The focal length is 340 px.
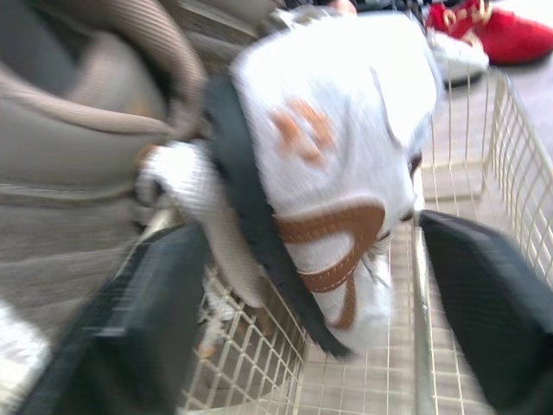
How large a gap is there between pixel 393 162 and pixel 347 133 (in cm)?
2.0

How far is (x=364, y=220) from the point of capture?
4.73 inches

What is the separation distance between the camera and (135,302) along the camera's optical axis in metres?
0.06

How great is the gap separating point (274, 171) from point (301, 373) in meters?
0.19

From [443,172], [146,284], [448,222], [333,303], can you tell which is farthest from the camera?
[443,172]

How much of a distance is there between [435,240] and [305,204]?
0.04 m

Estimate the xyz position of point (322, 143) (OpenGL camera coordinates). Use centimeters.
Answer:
(1.3, 1.8, -10.4)

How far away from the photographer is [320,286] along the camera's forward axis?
0.14m

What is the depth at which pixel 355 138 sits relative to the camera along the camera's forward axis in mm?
106

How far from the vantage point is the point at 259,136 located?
101 millimetres

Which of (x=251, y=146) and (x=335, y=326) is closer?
(x=251, y=146)

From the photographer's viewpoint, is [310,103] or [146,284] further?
[310,103]

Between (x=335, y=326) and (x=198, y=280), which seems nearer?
(x=198, y=280)

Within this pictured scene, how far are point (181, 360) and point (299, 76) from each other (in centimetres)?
8.3

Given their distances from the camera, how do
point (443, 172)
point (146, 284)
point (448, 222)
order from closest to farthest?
point (146, 284)
point (448, 222)
point (443, 172)

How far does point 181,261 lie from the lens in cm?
7.9

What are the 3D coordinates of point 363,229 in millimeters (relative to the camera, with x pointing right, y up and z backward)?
(30, -9, -122)

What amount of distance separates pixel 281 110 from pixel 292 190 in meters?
0.03

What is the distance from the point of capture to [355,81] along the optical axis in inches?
4.10

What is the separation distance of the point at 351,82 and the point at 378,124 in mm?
15

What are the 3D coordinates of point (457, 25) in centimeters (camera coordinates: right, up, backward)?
(26.1, 26.1, -50.2)

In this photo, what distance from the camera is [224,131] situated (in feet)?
0.33

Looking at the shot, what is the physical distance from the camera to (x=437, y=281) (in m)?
0.09
